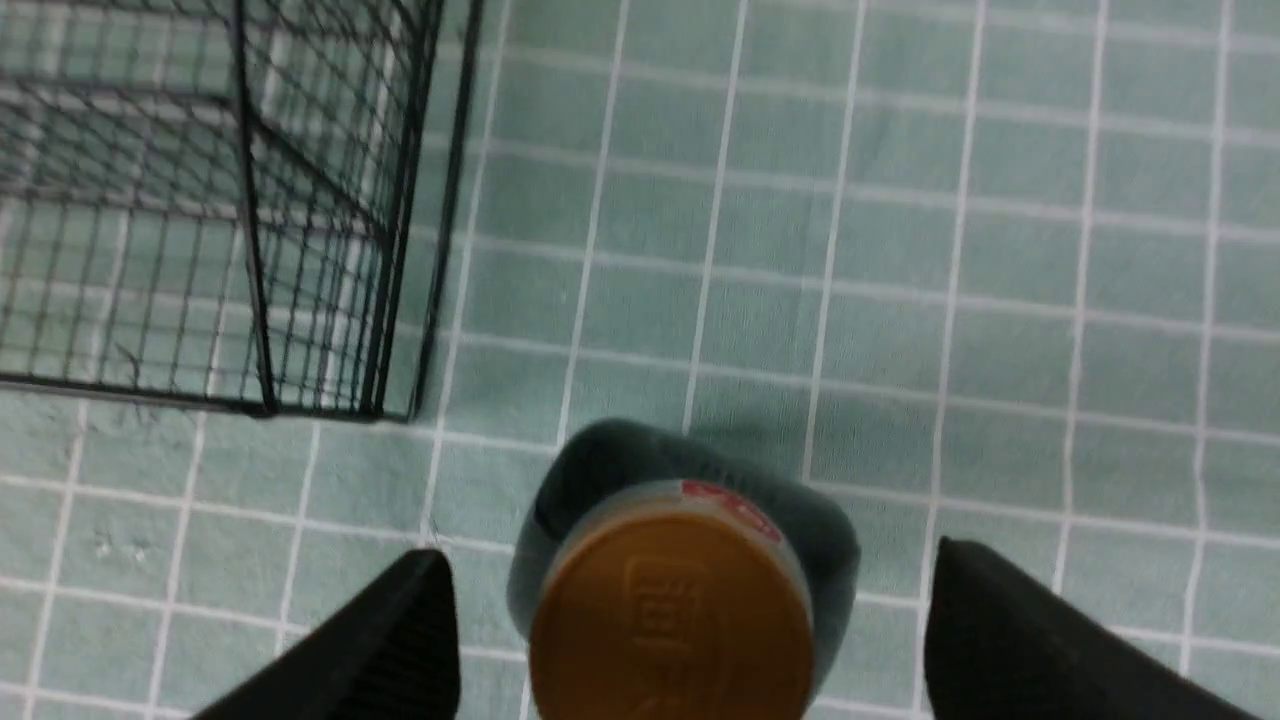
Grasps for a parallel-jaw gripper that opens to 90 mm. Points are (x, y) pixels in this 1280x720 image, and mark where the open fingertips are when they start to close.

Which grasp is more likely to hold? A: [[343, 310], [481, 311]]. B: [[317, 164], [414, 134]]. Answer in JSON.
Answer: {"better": "A", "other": "finger_hits_object"}

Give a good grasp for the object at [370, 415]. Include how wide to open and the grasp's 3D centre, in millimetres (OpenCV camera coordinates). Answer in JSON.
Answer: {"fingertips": [[349, 284], [467, 285]], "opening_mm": 46, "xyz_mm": [-97, -36, 354]}

